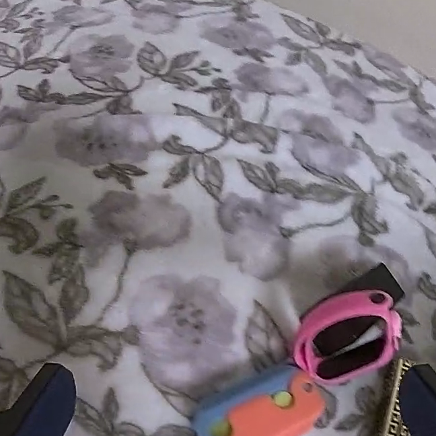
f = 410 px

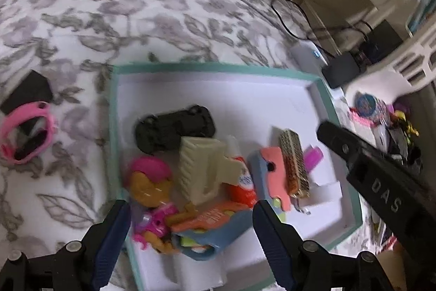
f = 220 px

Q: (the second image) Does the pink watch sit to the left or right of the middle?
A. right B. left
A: B. left
